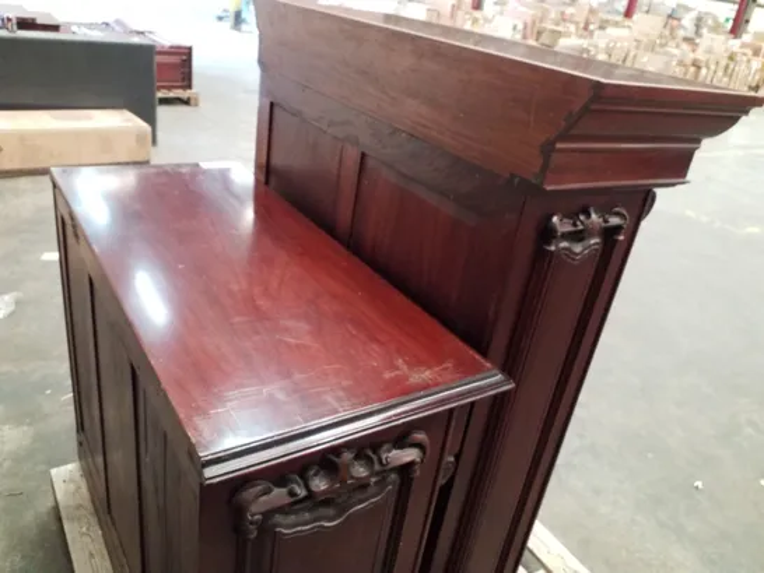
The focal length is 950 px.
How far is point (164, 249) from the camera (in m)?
1.761
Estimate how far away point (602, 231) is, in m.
1.639
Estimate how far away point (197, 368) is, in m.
1.439
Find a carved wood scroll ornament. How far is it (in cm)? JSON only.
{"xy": [326, 481], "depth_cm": 139.7}
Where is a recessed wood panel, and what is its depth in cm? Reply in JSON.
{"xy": [435, 248], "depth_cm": 171.8}
